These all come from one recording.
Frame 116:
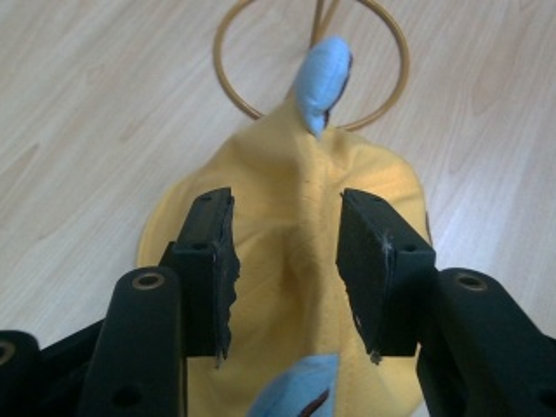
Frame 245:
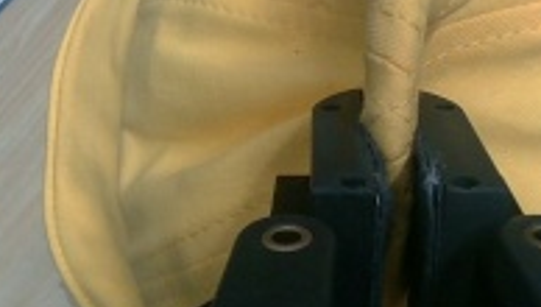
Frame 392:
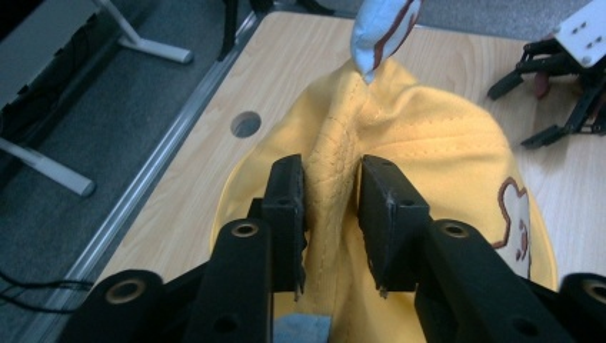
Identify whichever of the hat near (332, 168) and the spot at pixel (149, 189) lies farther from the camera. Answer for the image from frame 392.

the spot at pixel (149, 189)

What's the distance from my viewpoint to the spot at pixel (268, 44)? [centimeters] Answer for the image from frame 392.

55.6 centimeters

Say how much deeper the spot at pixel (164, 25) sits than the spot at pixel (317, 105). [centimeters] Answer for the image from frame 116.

17.7 centimeters

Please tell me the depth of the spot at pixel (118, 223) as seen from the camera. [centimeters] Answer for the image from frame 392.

116.9 centimeters

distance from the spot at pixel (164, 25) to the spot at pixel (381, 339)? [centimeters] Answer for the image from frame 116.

32.2 centimeters

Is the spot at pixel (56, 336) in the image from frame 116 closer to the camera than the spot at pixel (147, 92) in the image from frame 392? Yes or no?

yes

